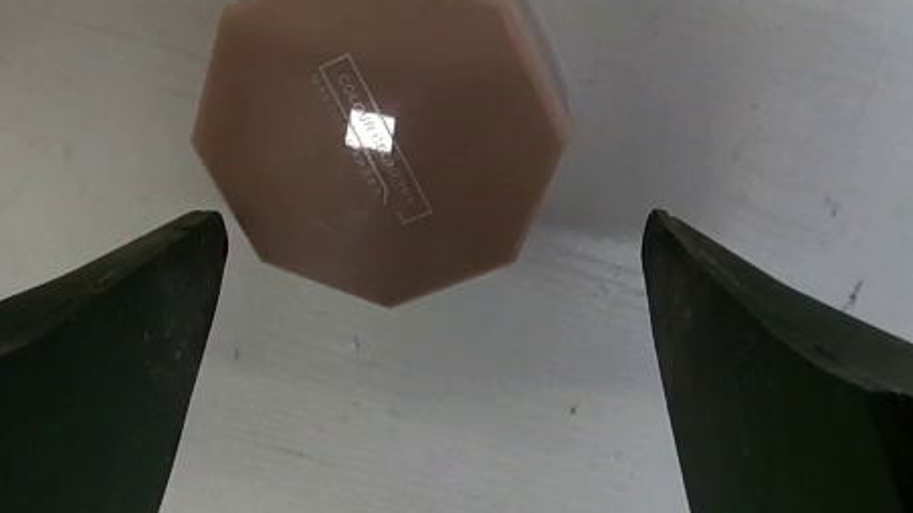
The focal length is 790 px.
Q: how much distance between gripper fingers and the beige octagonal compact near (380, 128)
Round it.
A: Around 1 in, I'd say.
